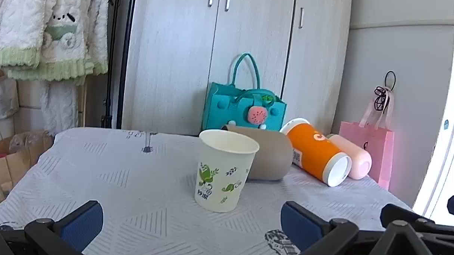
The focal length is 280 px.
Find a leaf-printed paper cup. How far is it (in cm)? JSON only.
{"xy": [224, 171], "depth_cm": 28.4}
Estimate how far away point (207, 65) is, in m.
1.10
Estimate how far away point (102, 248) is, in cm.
21.8
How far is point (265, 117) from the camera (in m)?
0.97
